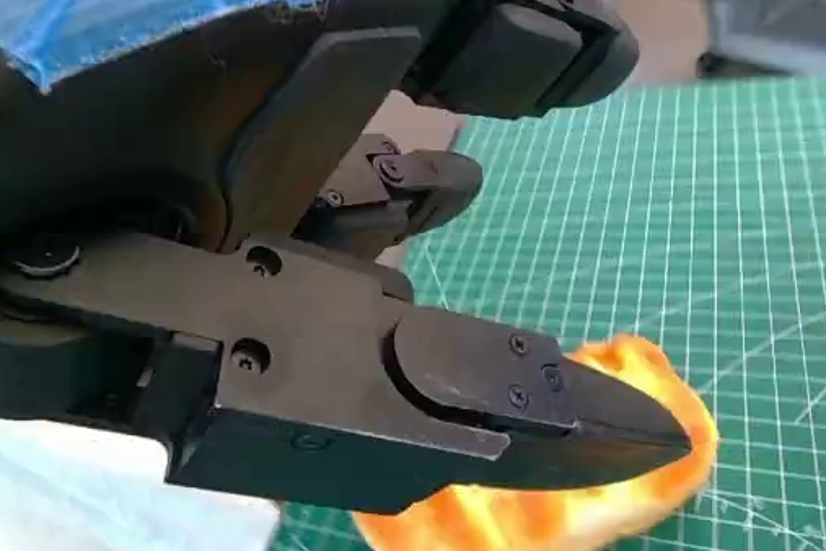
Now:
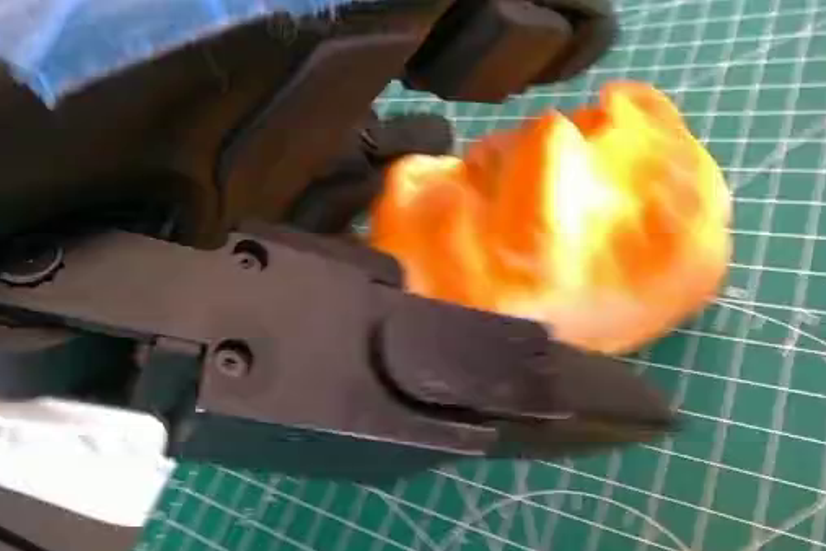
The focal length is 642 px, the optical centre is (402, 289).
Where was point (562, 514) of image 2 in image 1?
out of view
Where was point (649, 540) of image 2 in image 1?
out of view
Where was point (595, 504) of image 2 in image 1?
out of view
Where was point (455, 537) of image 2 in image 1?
out of view
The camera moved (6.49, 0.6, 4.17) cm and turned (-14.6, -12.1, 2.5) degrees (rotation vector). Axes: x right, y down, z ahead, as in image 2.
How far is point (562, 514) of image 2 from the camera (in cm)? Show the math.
Match in image 1: out of view, so can't triangulate
Depth by eye ≈ 14.4 cm
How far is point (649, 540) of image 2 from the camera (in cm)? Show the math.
Match in image 1: out of view, so can't triangulate
Depth by eye ≈ 13.4 cm
